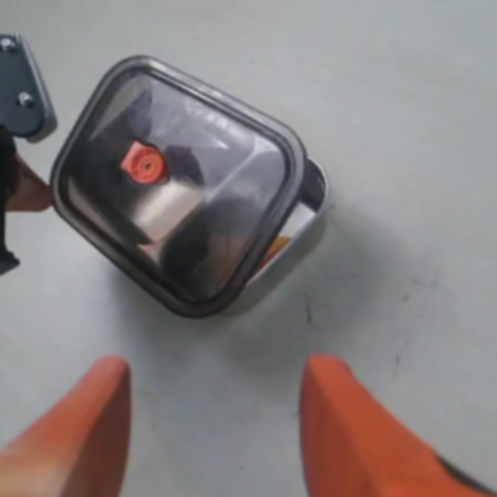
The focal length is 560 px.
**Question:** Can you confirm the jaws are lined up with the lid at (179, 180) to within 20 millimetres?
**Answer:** No.

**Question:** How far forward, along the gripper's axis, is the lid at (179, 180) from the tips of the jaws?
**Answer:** Approximately 354 millimetres.

